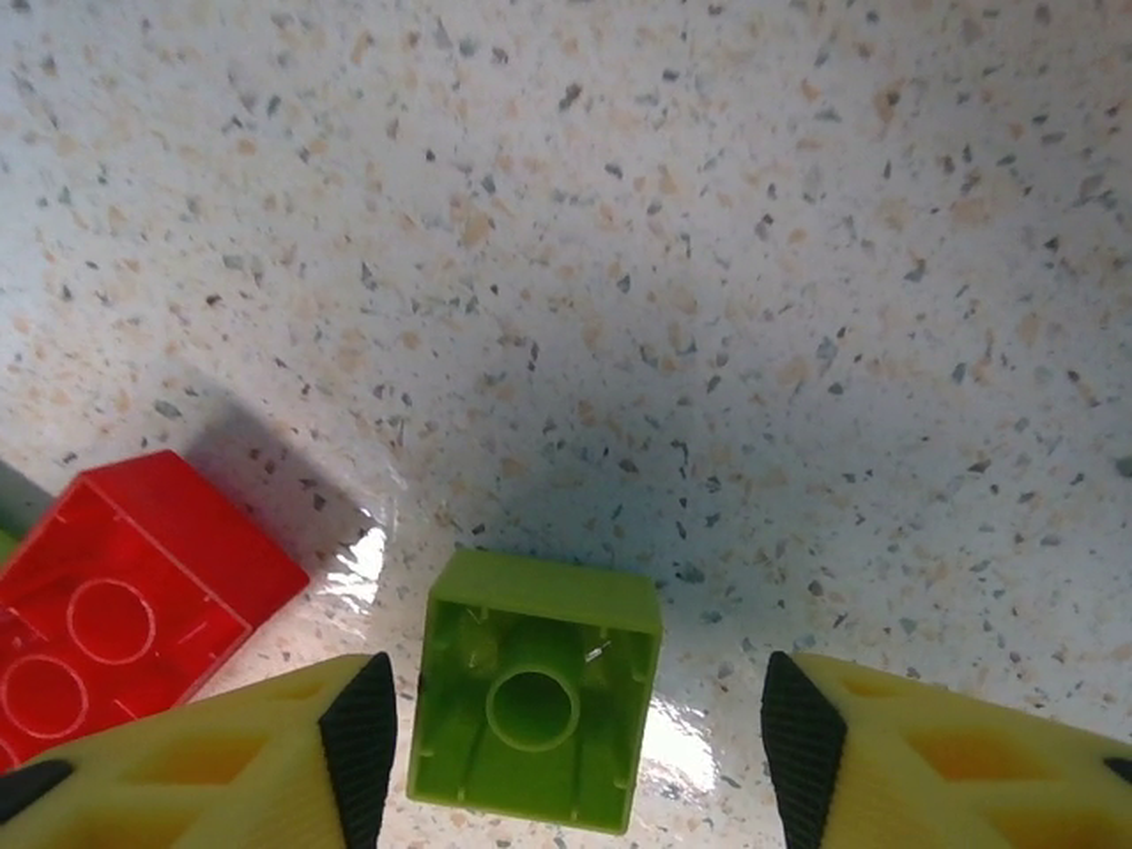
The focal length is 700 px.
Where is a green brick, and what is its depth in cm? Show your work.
Position in the image: (540, 650)
Edge pixels: (512, 814), (554, 563)
Size in the image = sqrt((554 - 512)**2 + (814 - 563)**2) = 254 px
Physical size ~ 3.5 cm
Depth = focal length * physical size / size in the image = 700 * 3.5 / 254 = 9.6 cm
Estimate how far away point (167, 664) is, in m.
0.096
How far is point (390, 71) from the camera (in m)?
0.105
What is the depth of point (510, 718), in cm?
9.7
